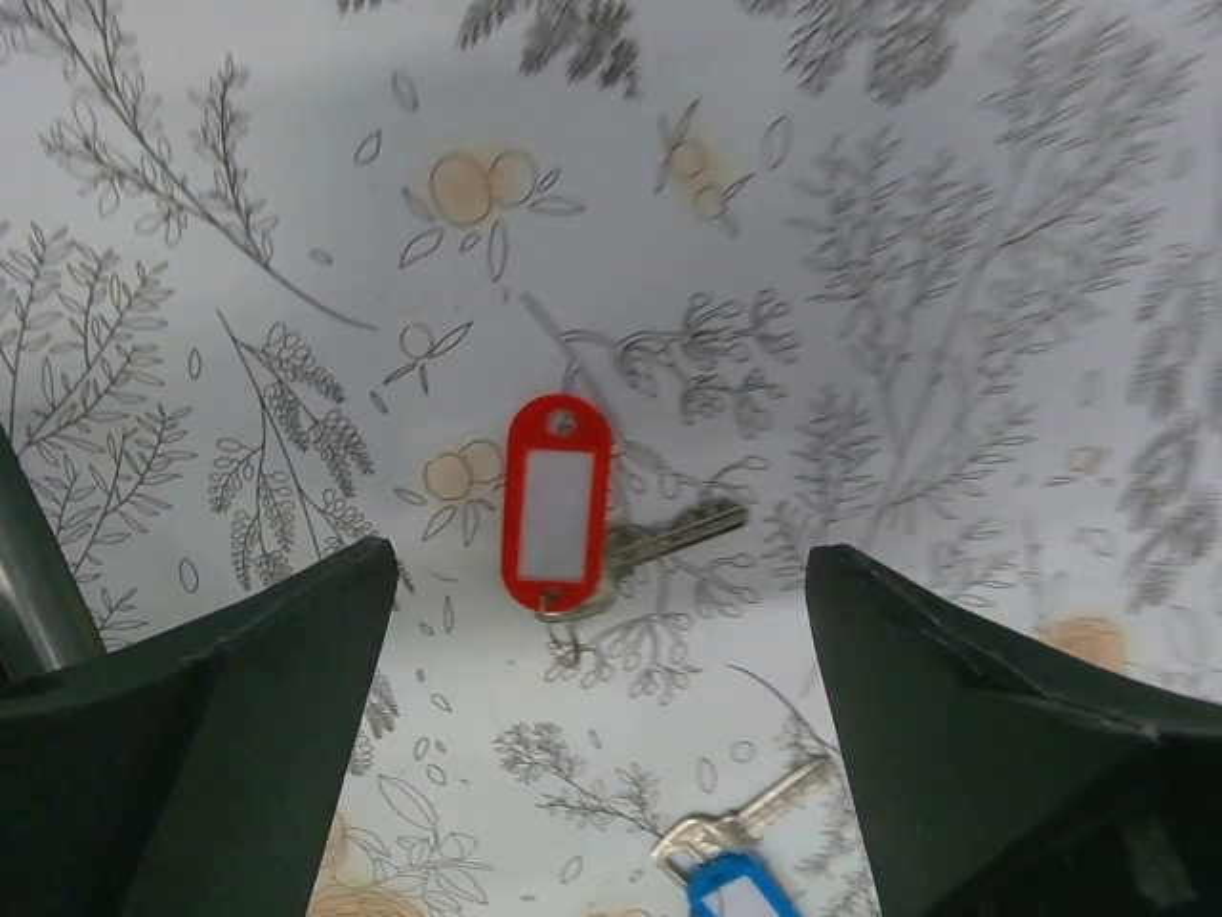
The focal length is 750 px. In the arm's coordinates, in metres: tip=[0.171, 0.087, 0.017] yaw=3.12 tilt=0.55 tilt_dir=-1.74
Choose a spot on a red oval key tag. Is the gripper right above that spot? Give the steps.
Red oval key tag: at (558, 453)
Spot straight below the gripper: (592, 532)
Error right in the picture ≈ -0.007 m
Error up in the picture ≈ 0.018 m
Picture right, in the arm's axes = (cos(yaw), sin(yaw)) = (cos(3.12), sin(3.12)) = (-1.000, 0.022)
Picture up, in the arm's axes = (-sin(yaw), cos(yaw)) = (-0.022, -1.000)
Move = error right * picture right + error up * picture up = -0.007 * (-1.000, 0.022) + 0.018 * (-0.022, -1.000) = (0.007, -0.018) m
Goal = tip + move = (0.171, 0.087) + (0.007, -0.018) = (0.178, 0.069) m
Distance to move = sqrt(0.007^2 + (-0.018)^2) = 0.019 m
Lined up (within 0.02 m)? 0.019 < 0.02, so yes
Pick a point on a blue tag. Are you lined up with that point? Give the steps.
Blue tag: at (728, 887)
Spot straight below the gripper: (592, 532)
Error right in the picture ≈ 0.035 m
Error up in the picture ≈ -0.105 m
Picture right, in the arm's axes = (cos(yaw), sin(yaw)) = (cos(3.12), sin(3.12)) = (-1.000, 0.022)
Picture up, in the arm's axes = (-sin(yaw), cos(yaw)) = (-0.022, -1.000)
Move = error right * picture right + error up * picture up = 0.035 * (-1.000, 0.022) + (-0.105) * (-0.022, -1.000) = (-0.033, 0.106) m
Goal = tip + move = (0.171, 0.087) + (-0.033, 0.106) = (0.138, 0.193) m
Distance to move = sqrt((-0.033)^2 + 0.106^2) = 0.111 m
Lined up (within 0.02 m)? 0.111 >= 0.02, so no
